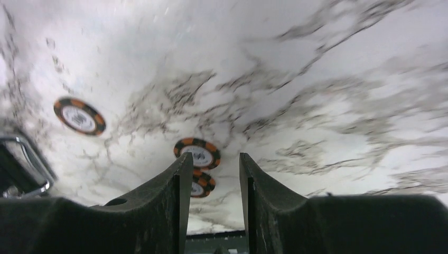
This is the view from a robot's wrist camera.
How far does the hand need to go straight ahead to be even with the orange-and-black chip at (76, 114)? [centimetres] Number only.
4.2
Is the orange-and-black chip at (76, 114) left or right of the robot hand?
left
